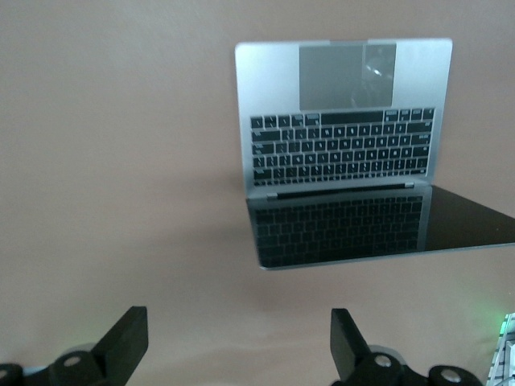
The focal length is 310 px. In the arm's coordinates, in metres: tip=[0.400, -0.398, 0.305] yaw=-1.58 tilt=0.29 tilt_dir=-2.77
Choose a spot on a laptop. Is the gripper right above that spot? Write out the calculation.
Laptop: pixel (340, 117)
Going straight down, the gripper lands at: (228, 165)
Offset right in the image ≈ 0.163 m
Offset up in the image ≈ 0.065 m
Image right, in the arm's axes = (cos(yaw), sin(yaw)) = (cos(-1.58), sin(-1.58)) = (-0.009, -1.000)
Image up, in the arm's axes = (-sin(yaw), cos(yaw)) = (1.000, -0.009)
Move = offset right × image right + offset up × image up = 0.163 × (-0.009, -1.000) + 0.065 × (1.000, -0.009) = (0.064, -0.164) m
Target = tip + move = (0.400, -0.398) + (0.064, -0.164) = (0.464, -0.562) m
Length of the move = √(0.064² + (-0.164)²) = 0.176 m
Lined up (within 0.02 m)? 0.176 ≥ 0.02, so no
